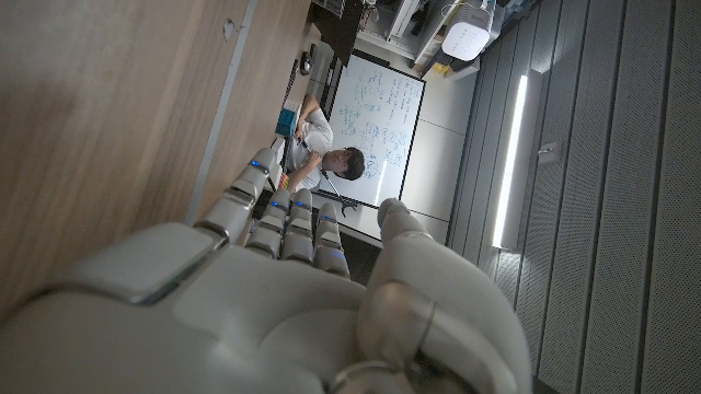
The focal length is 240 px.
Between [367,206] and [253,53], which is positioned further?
[367,206]

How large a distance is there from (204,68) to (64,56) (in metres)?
0.113

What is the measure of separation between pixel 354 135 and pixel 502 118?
4.275 feet

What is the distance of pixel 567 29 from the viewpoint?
5.615 feet

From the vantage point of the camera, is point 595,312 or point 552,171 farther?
point 552,171

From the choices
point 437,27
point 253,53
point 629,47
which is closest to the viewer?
point 253,53

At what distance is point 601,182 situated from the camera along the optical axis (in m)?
1.267

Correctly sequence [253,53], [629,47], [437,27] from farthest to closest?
1. [437,27]
2. [629,47]
3. [253,53]

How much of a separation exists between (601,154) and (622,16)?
30.16 inches

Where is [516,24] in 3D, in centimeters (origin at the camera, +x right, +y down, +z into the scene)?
(159.6, -154.2, 226.9)

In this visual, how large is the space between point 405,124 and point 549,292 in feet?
4.927

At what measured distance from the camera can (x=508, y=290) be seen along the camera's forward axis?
5.360ft

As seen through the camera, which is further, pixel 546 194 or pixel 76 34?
pixel 546 194

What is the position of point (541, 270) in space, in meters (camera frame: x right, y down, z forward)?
(1.172, 0.376, 1.452)

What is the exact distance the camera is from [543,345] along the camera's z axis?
133.5 centimetres

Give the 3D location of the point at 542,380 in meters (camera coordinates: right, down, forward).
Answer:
(1.052, 0.876, 1.296)

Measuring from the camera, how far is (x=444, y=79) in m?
2.606

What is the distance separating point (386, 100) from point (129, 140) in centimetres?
222.3

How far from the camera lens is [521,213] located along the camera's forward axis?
1.689 m

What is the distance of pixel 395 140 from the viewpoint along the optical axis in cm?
213.5

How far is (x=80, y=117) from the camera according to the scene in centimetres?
11.1

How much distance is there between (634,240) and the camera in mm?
1083

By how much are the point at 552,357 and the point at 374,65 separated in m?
2.245
